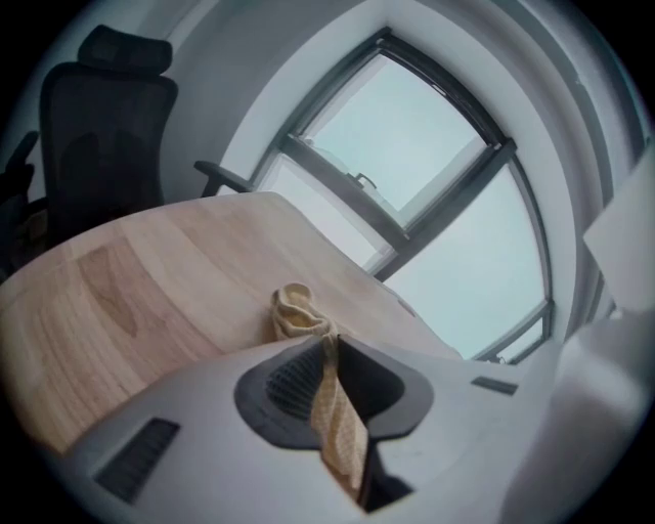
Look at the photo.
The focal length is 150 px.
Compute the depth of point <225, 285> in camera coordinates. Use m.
Around 0.181 meters.
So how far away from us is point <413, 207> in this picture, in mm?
Depth: 759 millimeters.
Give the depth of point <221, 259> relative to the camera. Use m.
Looks like 0.201 meters.
